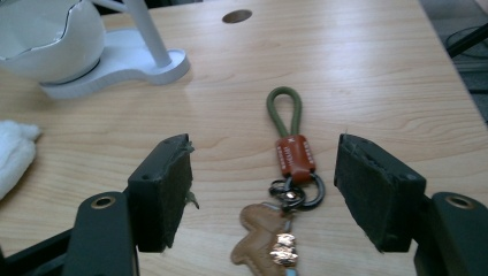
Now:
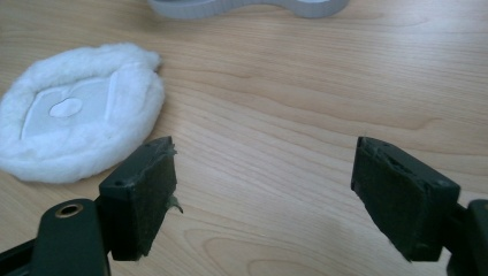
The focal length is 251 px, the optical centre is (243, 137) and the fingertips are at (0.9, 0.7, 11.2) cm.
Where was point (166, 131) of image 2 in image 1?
[32, 185]
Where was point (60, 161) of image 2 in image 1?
out of view
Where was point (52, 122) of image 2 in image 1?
out of view
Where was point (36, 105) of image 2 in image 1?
out of view
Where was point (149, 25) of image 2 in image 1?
[39, 106]
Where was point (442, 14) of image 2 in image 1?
[242, 71]
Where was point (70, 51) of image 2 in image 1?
out of view
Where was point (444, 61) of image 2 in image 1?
[237, 100]
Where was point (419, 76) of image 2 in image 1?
[220, 112]
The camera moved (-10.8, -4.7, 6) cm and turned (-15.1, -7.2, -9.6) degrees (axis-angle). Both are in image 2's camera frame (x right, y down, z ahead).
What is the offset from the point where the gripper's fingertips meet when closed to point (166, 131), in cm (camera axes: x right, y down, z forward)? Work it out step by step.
Match in image 1: (32, 185)
Lens distortion: small
With the camera's turn undone = (32, 185) rotated by (15.1, 7.2, 9.6) degrees = (81, 87)
Shift in x = 81 - 166 = -85 px
Pixels from centre = 81 - 243 = -162 px
Depth = (focal length * move right - pixels from centre * move ahead) / shift = (251 * (-10.8) - (-162) * 6) / (-85) = (-2710.8 - (-972)) / (-85) = -1738.8 / (-85) = 20.5 cm
Right of the camera = (x - centre x) * depth / focal length = (166 - 243) * 20.5 / 251 = -6.3 cm
Down from the camera = (y - centre y) * depth / focal length = (131 - 137) * 20.5 / 251 = -0.5 cm
Offset = (right, down, depth) - fingertips = (-6.3, -0.5, 20.5) - (0.9, 0.7, 11.2) = (-7.2, -1.2, 9.3) cm
If I closed now, would that point be between the fingertips? no
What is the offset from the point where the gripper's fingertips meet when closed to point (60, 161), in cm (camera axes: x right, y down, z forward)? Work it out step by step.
Match in image 1: out of view, so can't triangulate
Estimated depth ≈ 17.9 cm
Right of the camera = (x - centre x) * depth / focal length = (60 - 243) * 17.9 / 251 = -13.1 cm
Down from the camera = (y - centre y) * depth / focal length = (161 - 137) * 17.9 / 251 = 1.7 cm
Offset = (right, down, depth) - fingertips = (-13.1, 1.7, 17.9) - (0.9, 0.7, 11.2) = (-14.0, 1.0, 6.7) cm
If I closed now, would that point be between the fingertips? no
